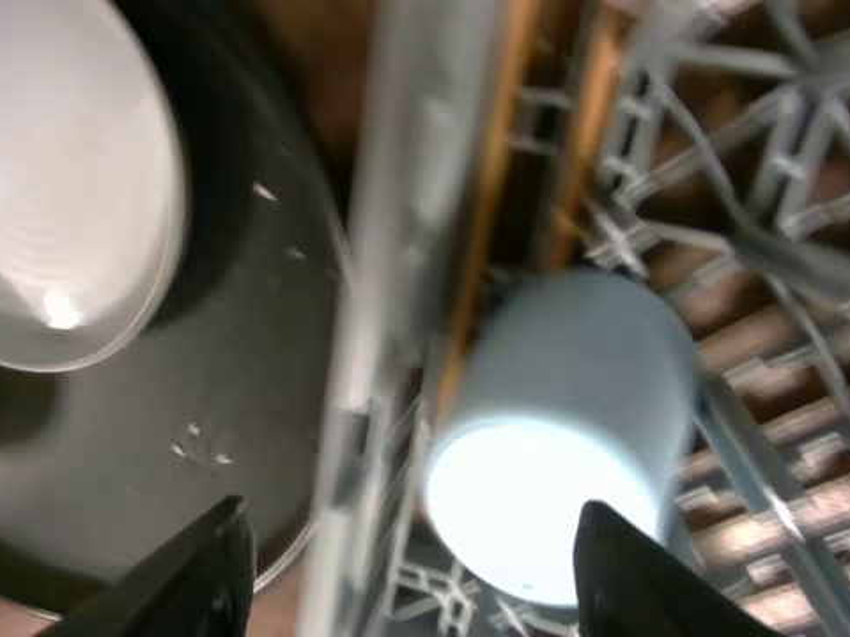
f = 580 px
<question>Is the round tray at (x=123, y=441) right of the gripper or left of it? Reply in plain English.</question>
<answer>Compared with the jaws, the round tray at (x=123, y=441) is off to the left.</answer>
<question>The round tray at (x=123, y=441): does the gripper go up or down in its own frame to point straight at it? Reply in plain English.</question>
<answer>In gripper coordinates, pointing straight at the round tray at (x=123, y=441) requires the gripper to move down.</answer>
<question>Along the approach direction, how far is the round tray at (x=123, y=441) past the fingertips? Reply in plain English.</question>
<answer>Depth-wise, along the approach, the round tray at (x=123, y=441) lies in front of the fingers by 17.3 cm.</answer>
